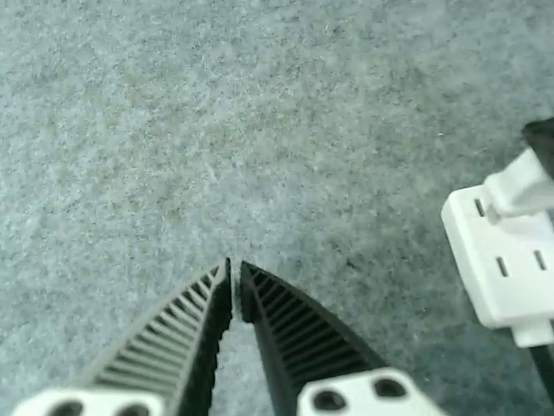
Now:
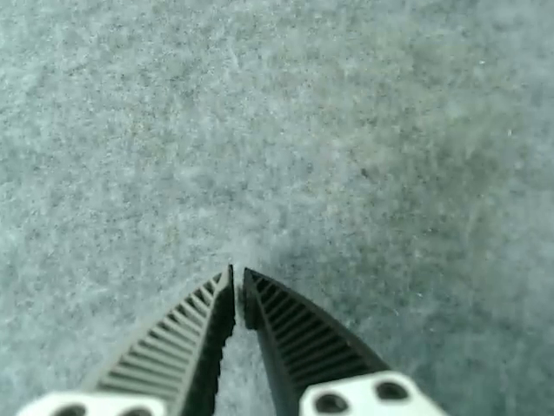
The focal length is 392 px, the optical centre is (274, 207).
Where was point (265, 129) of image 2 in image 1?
[251, 233]
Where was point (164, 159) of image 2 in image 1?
[164, 279]
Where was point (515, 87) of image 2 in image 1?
[476, 152]
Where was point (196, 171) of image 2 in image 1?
hidden
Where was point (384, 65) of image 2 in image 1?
[350, 154]
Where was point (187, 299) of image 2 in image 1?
on the gripper
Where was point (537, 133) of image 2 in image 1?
hidden
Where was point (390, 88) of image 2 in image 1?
[359, 174]
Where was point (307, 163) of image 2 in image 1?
[295, 260]
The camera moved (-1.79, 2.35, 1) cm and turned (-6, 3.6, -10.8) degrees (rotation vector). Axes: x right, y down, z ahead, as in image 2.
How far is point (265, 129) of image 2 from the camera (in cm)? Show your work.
Match in image 1: (251, 233)
Lens distortion: small
Without the rotation = (251, 233) rotated by (6, -3.6, 10.8) degrees = (226, 185)
Disparity in y = 185 - 129 = 56 px
Pixels from centre = 185 - 207 = -22 px
Depth = (focal length * move down - pixels from centre * move ahead) / disparity = (392 * 2.35 - (-22) * 1) / 56 = (921.2 - (-22)) / 56 = 943.2 / 56 = 16.8 cm
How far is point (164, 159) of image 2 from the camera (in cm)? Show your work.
Match in image 1: (164, 279)
Lens distortion: small
Without the rotation = (164, 279) rotated by (6, -3.6, 10.8) degrees = (131, 214)
Disparity in y = 214 - 159 = 55 px
Pixels from centre = 214 - 207 = 7 px
Depth = (focal length * move down - pixels from centre * move ahead) / disparity = (392 * 2.35 - 7 * 1) / 55 = (921.2 - 7) / 55 = 914.2 / 55 = 16.6 cm
